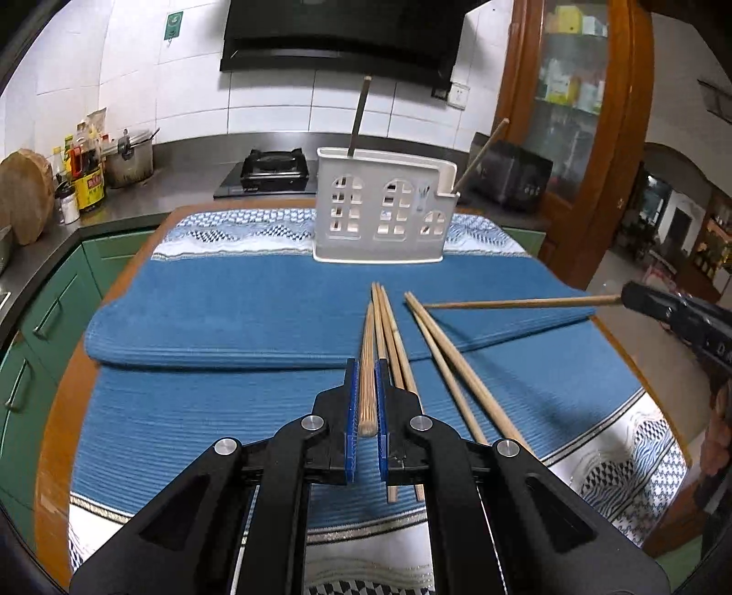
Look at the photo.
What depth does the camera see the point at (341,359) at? It's roughly 0.247 m from the lens.
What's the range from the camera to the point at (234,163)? Somewhere near 0.908 m.
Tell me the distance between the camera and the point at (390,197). About 0.331 m.
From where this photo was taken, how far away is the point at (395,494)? Looks like 0.160 m.
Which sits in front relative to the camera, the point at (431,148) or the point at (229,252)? The point at (229,252).
